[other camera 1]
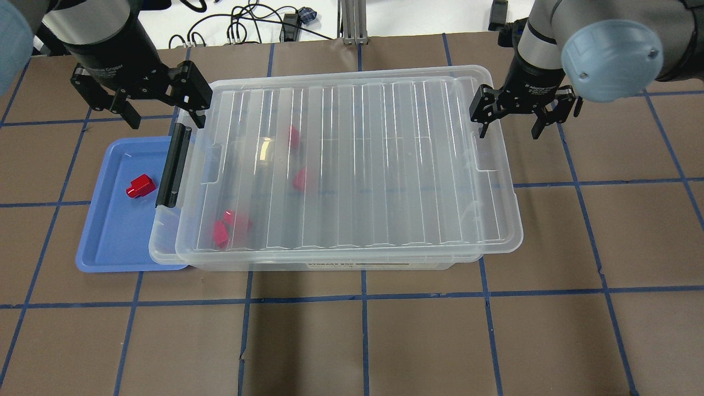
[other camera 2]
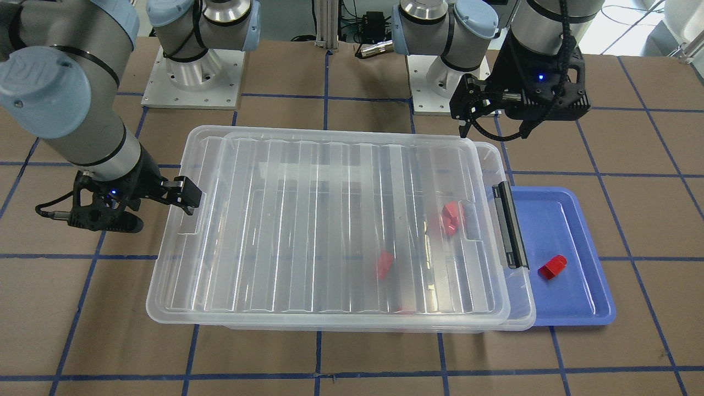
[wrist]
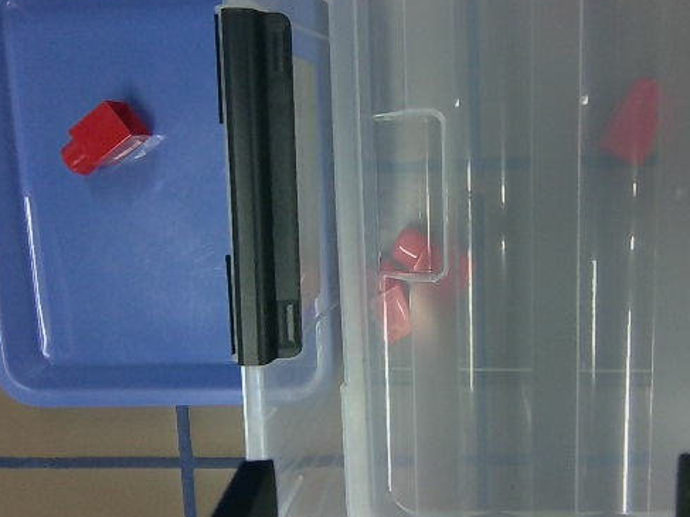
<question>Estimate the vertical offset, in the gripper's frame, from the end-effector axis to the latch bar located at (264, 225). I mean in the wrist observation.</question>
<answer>0.044 m up in the wrist view.</answer>
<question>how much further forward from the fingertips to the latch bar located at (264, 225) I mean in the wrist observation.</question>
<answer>That'd be 0.163 m.</answer>
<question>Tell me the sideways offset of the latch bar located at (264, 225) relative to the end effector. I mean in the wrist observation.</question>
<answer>Estimate: 0.090 m left.</answer>
